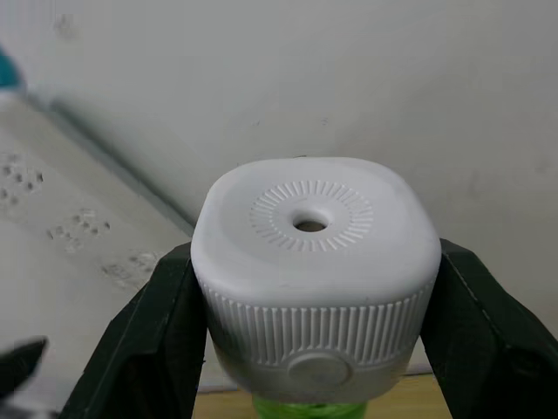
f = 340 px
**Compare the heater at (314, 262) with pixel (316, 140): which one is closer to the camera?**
The heater at (314, 262)

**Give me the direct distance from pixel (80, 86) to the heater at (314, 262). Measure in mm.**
184 mm

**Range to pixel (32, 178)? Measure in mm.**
207 mm

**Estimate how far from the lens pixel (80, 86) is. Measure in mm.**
186 mm

